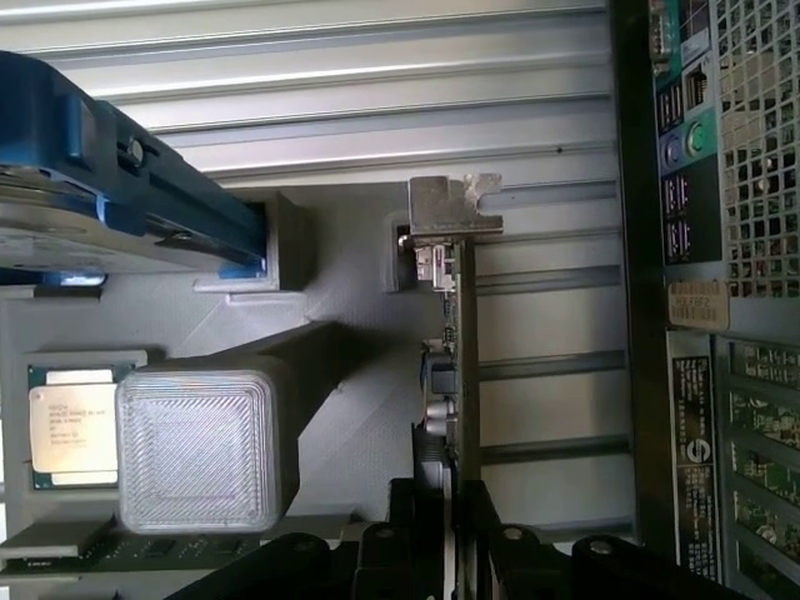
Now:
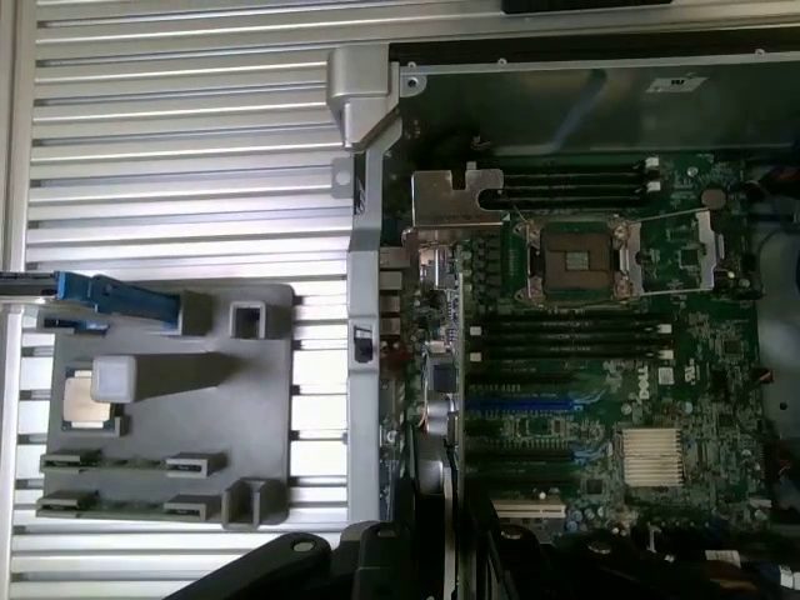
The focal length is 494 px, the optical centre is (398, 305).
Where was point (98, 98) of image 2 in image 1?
out of view
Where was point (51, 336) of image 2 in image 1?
out of view
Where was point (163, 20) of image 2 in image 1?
out of view
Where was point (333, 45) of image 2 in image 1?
out of view
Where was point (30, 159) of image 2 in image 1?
out of view
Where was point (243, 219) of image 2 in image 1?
[361, 53]
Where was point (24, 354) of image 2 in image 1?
out of view
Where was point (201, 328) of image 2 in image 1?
[302, 273]
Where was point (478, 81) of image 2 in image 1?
out of view
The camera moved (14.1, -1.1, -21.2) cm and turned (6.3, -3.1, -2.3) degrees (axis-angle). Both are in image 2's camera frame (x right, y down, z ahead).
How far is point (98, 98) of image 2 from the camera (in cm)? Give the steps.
Same point in image 1: out of view, so can't triangulate
Depth ≈ 47.0 cm
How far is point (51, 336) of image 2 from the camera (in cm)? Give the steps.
Same point in image 1: out of view, so can't triangulate
Depth ≈ 44.9 cm
